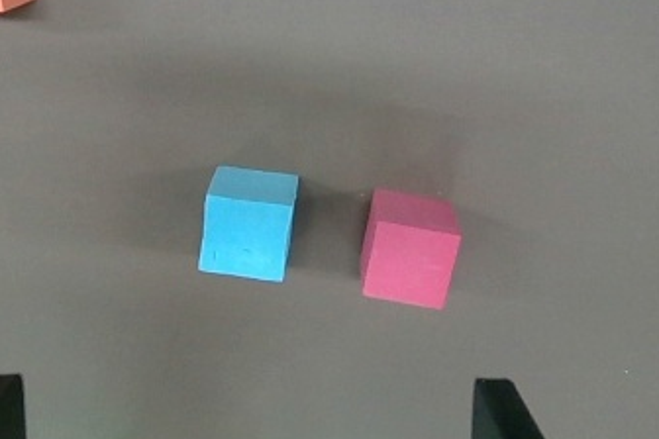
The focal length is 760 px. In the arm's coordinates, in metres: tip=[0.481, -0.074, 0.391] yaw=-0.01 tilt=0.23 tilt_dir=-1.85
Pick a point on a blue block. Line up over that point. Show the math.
Blue block: pixel (248, 216)
Going straight down, the gripper lands at: (318, 25)
Offset right in the image ≈ -0.048 m
Offset up in the image ≈ -0.118 m
Image right, in the arm's axes = (cos(yaw), sin(yaw)) = (cos(-0.01), sin(-0.01)) = (1.000, -0.010)
Image up, in the arm's axes = (-sin(yaw), cos(yaw)) = (0.010, 1.000)
Move = offset right × image right + offset up × image up = -0.048 × (1.000, -0.010) + (-0.118) × (0.010, 1.000) = (-0.049, -0.118) m
Goal = tip + move = (0.481, -0.074) + (-0.049, -0.118) = (0.432, -0.192) m
Length of the move = √((-0.049)² + (-0.118)²) = 0.128 m
Already lined up (within 0.02 m)? 0.128 ≥ 0.02, so no
